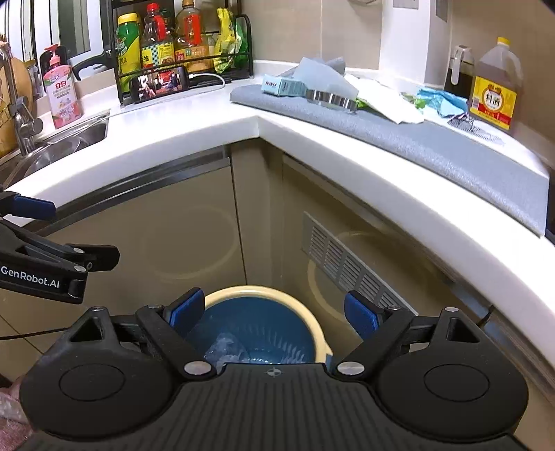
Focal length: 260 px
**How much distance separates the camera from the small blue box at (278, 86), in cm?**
approximately 35.7cm

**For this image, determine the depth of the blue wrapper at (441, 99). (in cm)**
approximately 41.3cm

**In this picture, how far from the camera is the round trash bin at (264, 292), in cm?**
approximately 52.5cm

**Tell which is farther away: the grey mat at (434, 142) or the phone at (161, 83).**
the phone

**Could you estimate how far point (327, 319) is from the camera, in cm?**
approximately 46.6cm

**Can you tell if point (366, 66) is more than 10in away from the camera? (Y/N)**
Y

